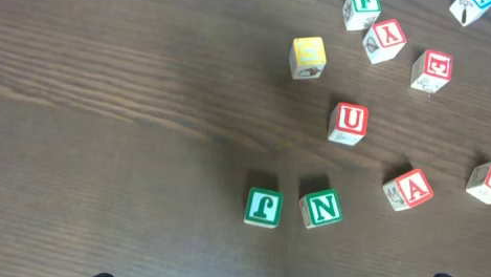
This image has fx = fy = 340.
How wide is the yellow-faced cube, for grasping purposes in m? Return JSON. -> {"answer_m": 0.036}
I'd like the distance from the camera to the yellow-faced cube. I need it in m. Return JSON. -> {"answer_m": 0.347}
